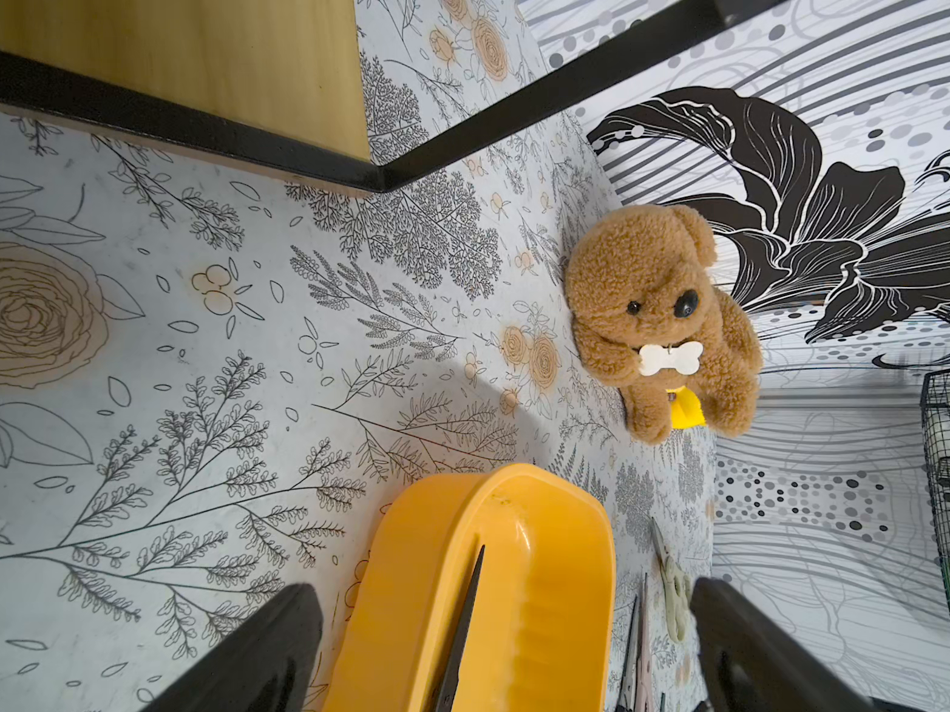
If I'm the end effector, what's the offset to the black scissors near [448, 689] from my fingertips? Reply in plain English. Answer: It needs 27 millimeters left, 157 millimeters down and 62 millimeters forward.
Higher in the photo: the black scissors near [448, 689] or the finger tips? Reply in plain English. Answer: The finger tips are higher in the photo.
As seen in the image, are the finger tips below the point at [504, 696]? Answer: No.
